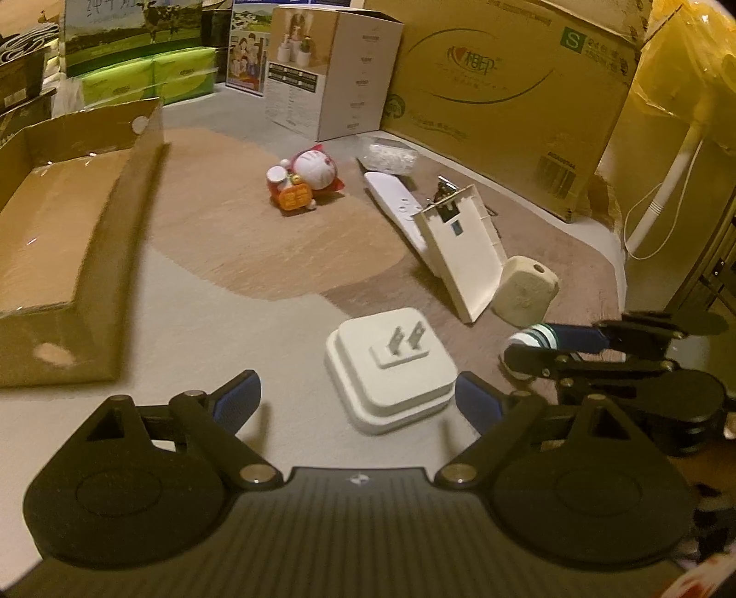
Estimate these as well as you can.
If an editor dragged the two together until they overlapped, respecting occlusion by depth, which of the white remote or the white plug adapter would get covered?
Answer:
The white remote.
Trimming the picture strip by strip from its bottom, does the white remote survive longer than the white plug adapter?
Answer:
Yes.
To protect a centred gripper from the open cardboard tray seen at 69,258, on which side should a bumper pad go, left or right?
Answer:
Left.
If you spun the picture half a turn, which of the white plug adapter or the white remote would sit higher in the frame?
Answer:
The white plug adapter.
